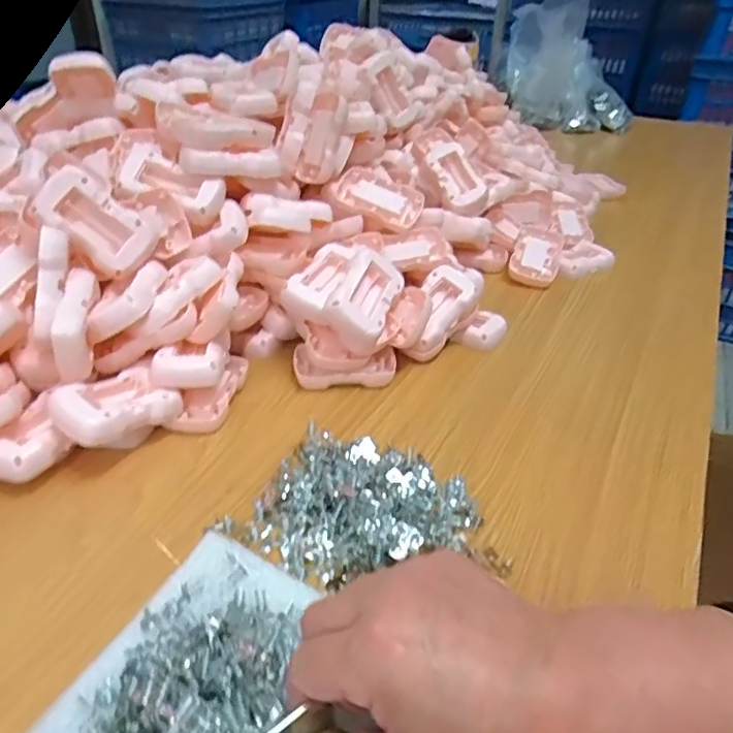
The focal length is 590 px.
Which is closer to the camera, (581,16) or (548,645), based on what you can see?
(548,645)

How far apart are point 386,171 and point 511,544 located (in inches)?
18.65

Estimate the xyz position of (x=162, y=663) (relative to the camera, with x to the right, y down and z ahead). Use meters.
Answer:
(-0.096, 0.140, 0.279)

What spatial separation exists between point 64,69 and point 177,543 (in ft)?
1.511

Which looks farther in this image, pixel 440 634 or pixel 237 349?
pixel 237 349

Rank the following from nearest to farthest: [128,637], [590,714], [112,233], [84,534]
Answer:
1. [590,714]
2. [128,637]
3. [84,534]
4. [112,233]

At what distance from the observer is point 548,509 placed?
42.8 centimetres

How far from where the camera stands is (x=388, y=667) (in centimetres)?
22.2

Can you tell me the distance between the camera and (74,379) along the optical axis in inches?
17.04

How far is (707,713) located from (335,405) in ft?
1.115

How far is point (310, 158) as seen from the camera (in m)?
0.634

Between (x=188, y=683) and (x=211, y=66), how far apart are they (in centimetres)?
69.4

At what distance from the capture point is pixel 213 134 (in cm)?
53.4

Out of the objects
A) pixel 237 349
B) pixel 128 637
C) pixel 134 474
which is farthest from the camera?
pixel 237 349

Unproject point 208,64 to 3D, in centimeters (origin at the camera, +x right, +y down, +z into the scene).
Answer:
(-19.5, -37.2, 72.9)

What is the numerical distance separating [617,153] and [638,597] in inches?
49.13

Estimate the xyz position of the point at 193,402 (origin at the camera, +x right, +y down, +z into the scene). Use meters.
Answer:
(-0.139, 0.029, 0.476)

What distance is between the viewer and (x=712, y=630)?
249 mm

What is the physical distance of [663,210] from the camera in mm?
964

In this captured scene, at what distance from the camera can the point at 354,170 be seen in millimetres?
643

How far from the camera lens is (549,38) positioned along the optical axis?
1262 millimetres

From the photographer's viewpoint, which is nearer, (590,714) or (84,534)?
(590,714)

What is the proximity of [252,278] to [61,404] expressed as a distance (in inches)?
8.75
